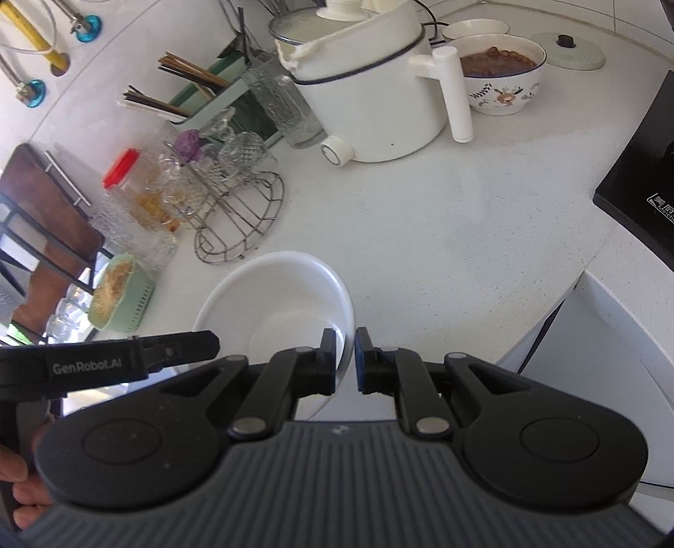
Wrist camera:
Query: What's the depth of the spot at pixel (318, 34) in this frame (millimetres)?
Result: about 252 mm
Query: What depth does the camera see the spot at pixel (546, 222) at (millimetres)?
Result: about 247 mm
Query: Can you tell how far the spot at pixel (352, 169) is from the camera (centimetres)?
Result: about 39.3 cm
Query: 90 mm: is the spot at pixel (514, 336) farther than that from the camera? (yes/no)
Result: yes
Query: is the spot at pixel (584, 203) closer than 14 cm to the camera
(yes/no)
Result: no
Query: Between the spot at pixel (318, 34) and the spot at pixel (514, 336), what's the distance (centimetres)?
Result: about 32.7 cm
